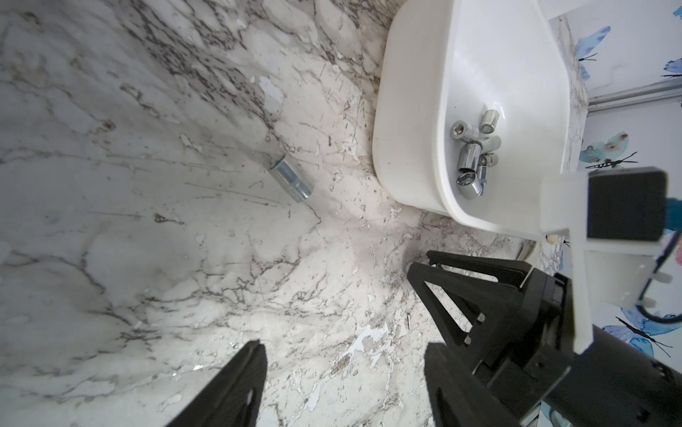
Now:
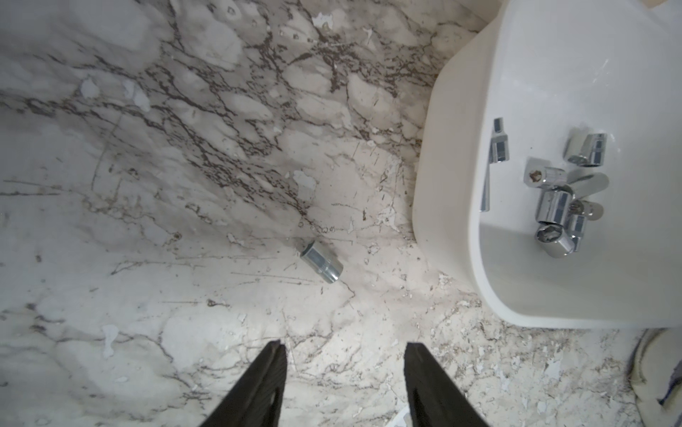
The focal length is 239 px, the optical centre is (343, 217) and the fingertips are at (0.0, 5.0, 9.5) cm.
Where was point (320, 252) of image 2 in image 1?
[291, 166]
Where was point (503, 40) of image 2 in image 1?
out of view
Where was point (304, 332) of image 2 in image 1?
[271, 258]
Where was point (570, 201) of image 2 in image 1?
[480, 153]
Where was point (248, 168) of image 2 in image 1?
[206, 58]
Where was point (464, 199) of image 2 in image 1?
[430, 115]
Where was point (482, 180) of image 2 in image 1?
[446, 97]
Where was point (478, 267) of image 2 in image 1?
[445, 178]
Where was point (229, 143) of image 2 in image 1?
[182, 21]
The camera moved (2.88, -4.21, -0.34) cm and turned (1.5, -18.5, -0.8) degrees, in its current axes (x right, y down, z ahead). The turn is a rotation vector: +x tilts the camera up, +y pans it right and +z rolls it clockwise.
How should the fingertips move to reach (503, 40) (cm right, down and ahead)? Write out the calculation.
Match in image 1: out of view, so can't triangulate
Estimated depth ≈ 10.0 cm
Right of the camera ≈ 6.6 cm
Down from the camera ≈ -6.9 cm
From the fingertips = (right, down, depth) - fingertips = (6.6, -6.9, 10.0) - (0.0, 5.0, 9.5) = (6.6, -11.9, 0.5) cm
Between the fingers? no
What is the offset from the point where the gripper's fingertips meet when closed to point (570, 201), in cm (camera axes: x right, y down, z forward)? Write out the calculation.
Match in image 1: (480, 153)
Lens distortion: small, but non-square pixels can throw off triangulation
Estimated depth ≈ 19.5 cm
Right of the camera = (x - centre x) · depth / focal length = (570 - 343) · 19.5 / 239 = 18.5 cm
Down from the camera = (y - centre y) · depth / focal length = (201 - 217) · 19.5 / 239 = -1.3 cm
From the fingertips = (right, down, depth) - fingertips = (18.5, -1.3, 19.5) - (0.0, 5.0, 9.5) = (18.5, -6.3, 10.0) cm
Between the fingers? no
